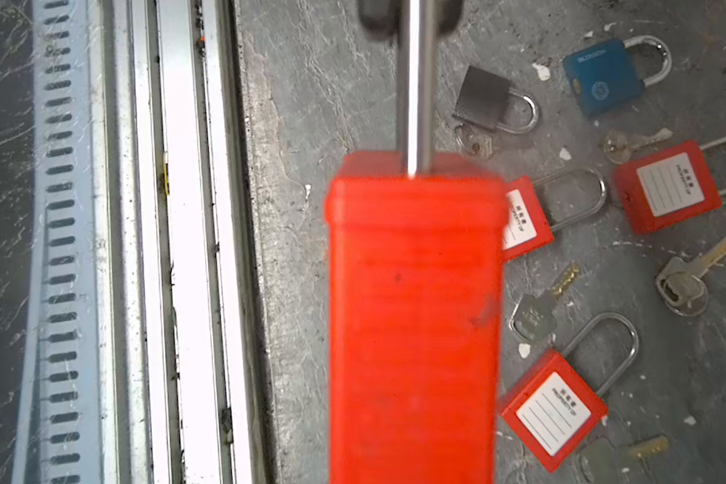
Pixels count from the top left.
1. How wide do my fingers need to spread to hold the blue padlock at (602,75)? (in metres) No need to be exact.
0.04 m
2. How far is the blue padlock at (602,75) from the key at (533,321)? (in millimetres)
Close to 144 mm.
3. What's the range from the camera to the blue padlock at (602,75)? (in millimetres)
I'd say 302 mm.
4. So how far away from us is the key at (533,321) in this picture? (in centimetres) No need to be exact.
Close to 29 cm.
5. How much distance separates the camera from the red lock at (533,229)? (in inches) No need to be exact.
Its depth is about 11 in.
